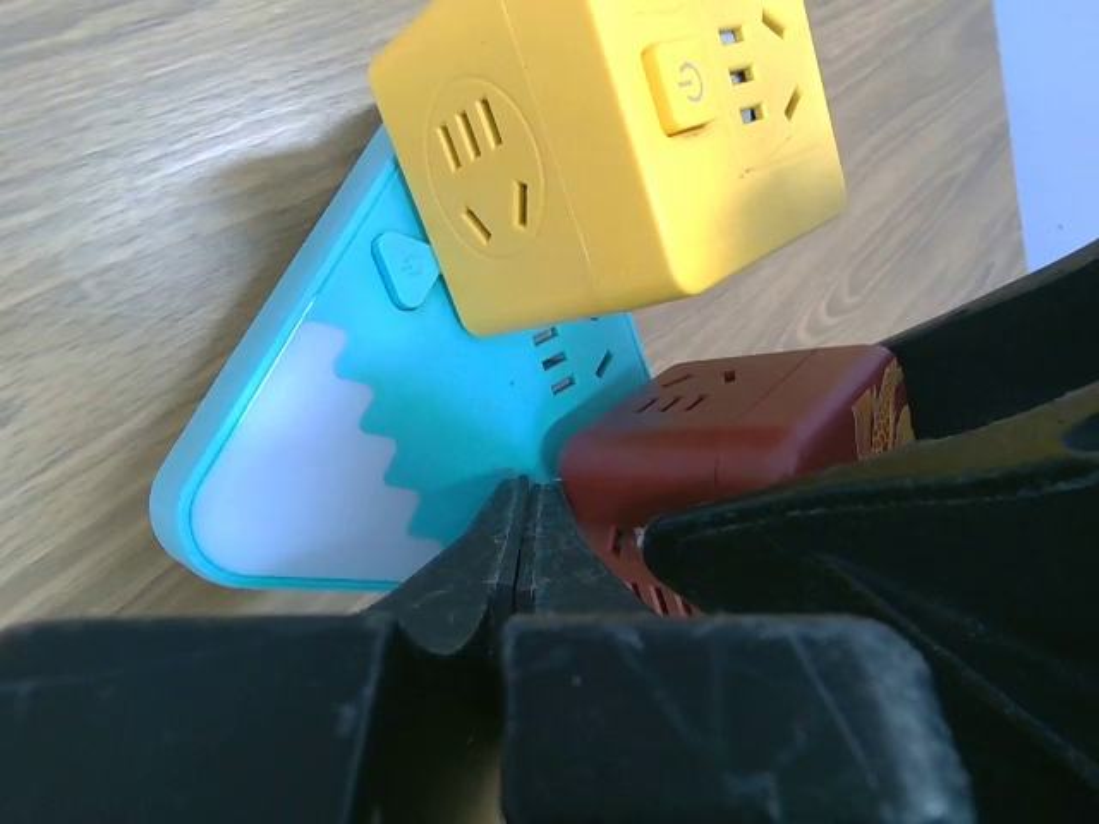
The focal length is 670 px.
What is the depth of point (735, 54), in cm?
10.5
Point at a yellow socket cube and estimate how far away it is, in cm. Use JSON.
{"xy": [605, 155], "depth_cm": 9.4}
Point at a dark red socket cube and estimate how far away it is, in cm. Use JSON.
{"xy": [715, 430], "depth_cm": 12.1}
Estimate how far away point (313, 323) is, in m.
0.116
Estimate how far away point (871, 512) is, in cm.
8.7
